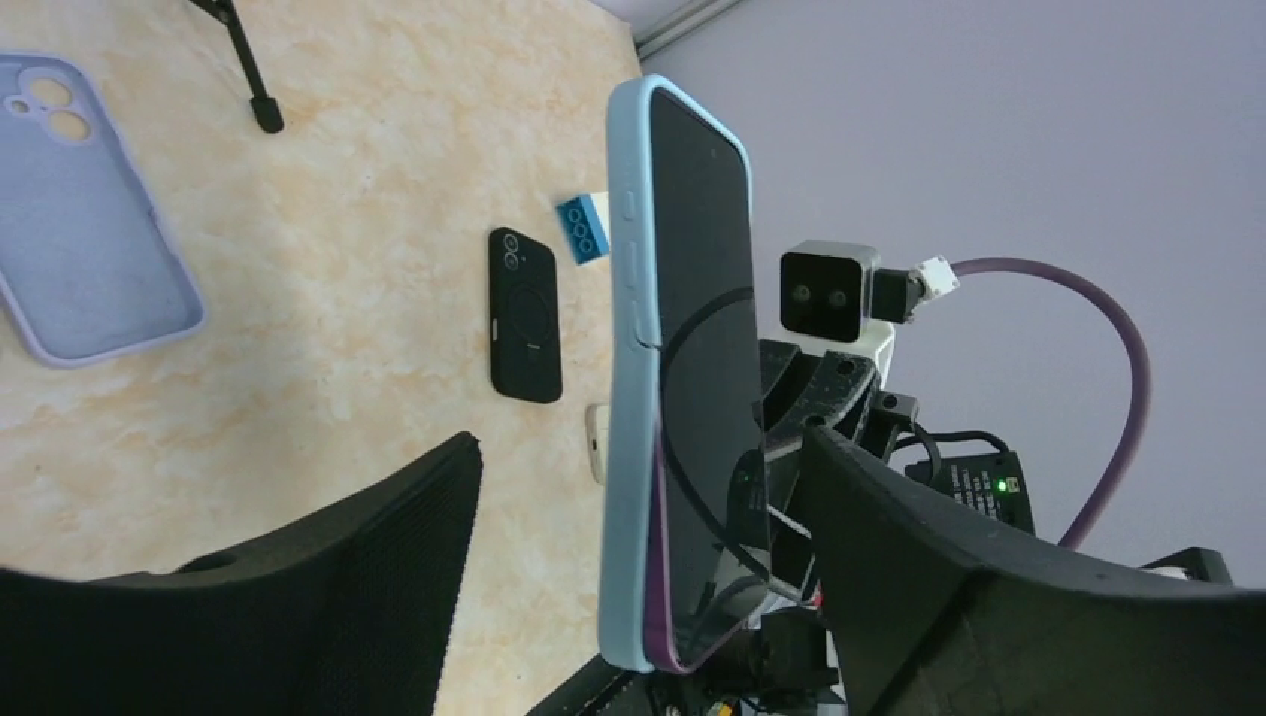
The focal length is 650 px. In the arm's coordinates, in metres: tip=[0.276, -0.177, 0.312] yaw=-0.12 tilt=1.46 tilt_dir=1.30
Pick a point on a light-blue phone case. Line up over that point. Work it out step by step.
Light-blue phone case: at (630, 190)
Going straight down, the gripper lands at: (643, 441)
Gap right in the image: about -0.021 m
Gap up in the image: about 0.053 m
Image right, in the arm's axes = (cos(yaw), sin(yaw)) = (cos(-0.12), sin(-0.12)) = (0.993, -0.120)
Image up, in the arm's axes = (-sin(yaw), cos(yaw)) = (0.120, 0.993)
Move = gap right * image right + gap up * image up = -0.021 * (0.993, -0.120) + 0.053 * (0.120, 0.993) = (-0.014, 0.055) m
Target = tip + move = (0.276, -0.177) + (-0.014, 0.055) = (0.262, -0.122) m
Distance to move = sqrt((-0.014)^2 + 0.055^2) = 0.057 m
Already lined up (within 0.02 m)? 0.057 >= 0.02, so no
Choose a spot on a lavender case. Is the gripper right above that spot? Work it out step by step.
Lavender case: at (99, 291)
Going straight down, the gripper lands at: (643, 441)
Gap right in the image: about -0.067 m
Gap up in the image: about 0.127 m
Image right, in the arm's axes = (cos(yaw), sin(yaw)) = (cos(-0.12), sin(-0.12)) = (0.993, -0.120)
Image up, in the arm's axes = (-sin(yaw), cos(yaw)) = (0.120, 0.993)
Move = gap right * image right + gap up * image up = -0.067 * (0.993, -0.120) + 0.127 * (0.120, 0.993) = (-0.051, 0.134) m
Target = tip + move = (0.276, -0.177) + (-0.051, 0.134) = (0.225, -0.043) m
Distance to move = sqrt((-0.051)^2 + 0.134^2) = 0.143 m
Lined up (within 0.02 m)? 0.143 >= 0.02, so no
